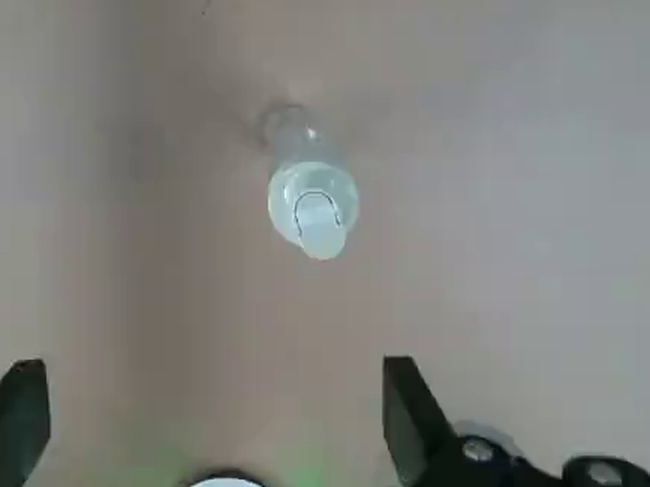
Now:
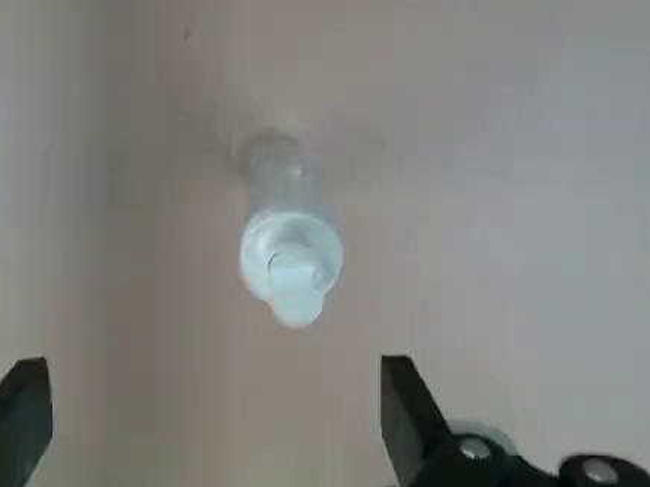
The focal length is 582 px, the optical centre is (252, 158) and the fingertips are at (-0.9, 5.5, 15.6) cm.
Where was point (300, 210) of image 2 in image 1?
[320, 160]
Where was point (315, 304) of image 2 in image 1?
[338, 239]
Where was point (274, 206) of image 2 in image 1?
[297, 157]
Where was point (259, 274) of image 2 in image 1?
[286, 217]
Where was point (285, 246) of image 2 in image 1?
[308, 191]
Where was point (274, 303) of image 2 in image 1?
[300, 240]
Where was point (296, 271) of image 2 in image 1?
[320, 210]
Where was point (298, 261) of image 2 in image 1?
[322, 202]
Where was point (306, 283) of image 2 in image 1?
[329, 221]
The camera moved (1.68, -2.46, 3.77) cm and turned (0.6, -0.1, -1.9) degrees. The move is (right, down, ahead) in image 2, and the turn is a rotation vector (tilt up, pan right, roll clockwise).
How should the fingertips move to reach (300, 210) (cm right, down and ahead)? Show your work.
Match in image 1: (320, 160)
Lens distortion: small
Corrected for the turn = (320, 160) rotated by (-0.6, 0.1, 1.9) degrees = (321, 168)
Shift in y = 168 - 210 = -42 px
Pixels from centre = 168 - 158 = 10 px
Depth = (focal length · move down - pixels from centre · move ahead) / shift = (582 · (-2.46) - 10 · 3.77) / (-42) = (-1431.72 - 37.7) / (-42) = -1469.42 / (-42) = 35.0 cm
Right of the camera = (x - centre x) · depth / focal length = (300 - 252) · 35.0 / 582 = 2.9 cm
Down from the camera = (y - centre y) · depth / focal length = (210 - 158) · 35.0 / 582 = 3.1 cm
Offset = (right, down, depth) - fingertips = (2.9, 3.1, 35.0) - (-0.9, 5.5, 15.6) = (3.8, -2.4, 19.4) cm
Between the fingers? no
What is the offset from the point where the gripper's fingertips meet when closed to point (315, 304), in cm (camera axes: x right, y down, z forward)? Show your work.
Match in image 1: (338, 239)
Lens distortion: small
Corrected for the turn = (338, 239) rotated by (-0.6, 0.1, 1.9) degrees = (336, 248)
Shift in y = 248 - 304 = -56 px
Pixels from centre = 248 - 158 = 90 px
Depth = (focal length · move down - pixels from centre · move ahead) / shift = (582 · (-2.46) - 90 · 3.77) / (-56) = (-1431.72 - 339.3) / (-56) = -1771.02 / (-56) = 31.6 cm
Right of the camera = (x - centre x) · depth / focal length = (315 - 252) · 31.6 / 582 = 3.4 cm
Down from the camera = (y - centre y) · depth / focal length = (304 - 158) · 31.6 / 582 = 7.9 cm
Offset = (right, down, depth) - fingertips = (3.4, 7.9, 31.6) - (-0.9, 5.5, 15.6) = (4.3, 2.4, 16.0) cm
Between the fingers? no
